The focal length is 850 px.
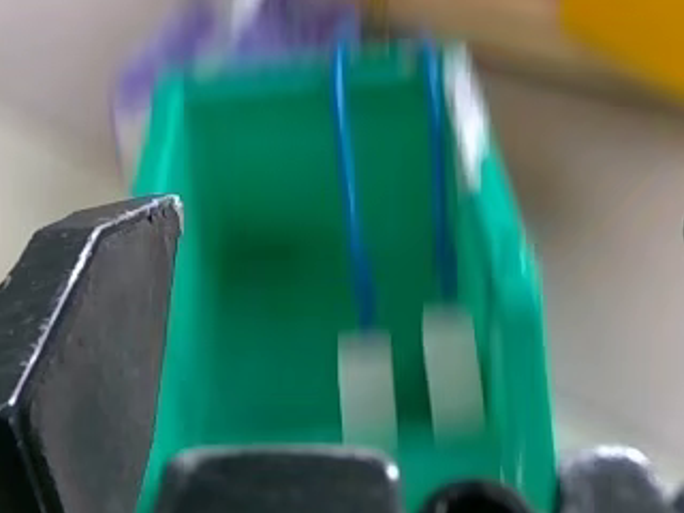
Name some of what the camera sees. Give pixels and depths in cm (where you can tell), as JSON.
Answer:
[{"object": "bin", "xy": [323, 274]}, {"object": "blue cable", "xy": [349, 189]}, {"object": "white coupler", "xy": [449, 364], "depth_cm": 25.4}]

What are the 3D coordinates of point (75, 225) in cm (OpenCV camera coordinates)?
(-2.5, -0.3, 8.2)

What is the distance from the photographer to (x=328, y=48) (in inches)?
16.59

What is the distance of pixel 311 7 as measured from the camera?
0.44 m

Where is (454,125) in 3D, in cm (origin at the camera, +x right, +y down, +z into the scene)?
(3.7, -4.4, 28.0)

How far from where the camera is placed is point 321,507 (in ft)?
0.17

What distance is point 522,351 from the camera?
20.1 cm

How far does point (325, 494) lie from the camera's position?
53mm

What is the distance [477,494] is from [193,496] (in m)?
0.02

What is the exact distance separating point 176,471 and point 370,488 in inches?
0.48

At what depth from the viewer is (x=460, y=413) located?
0.823 ft

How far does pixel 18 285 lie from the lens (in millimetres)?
72

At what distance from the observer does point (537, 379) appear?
20.0cm
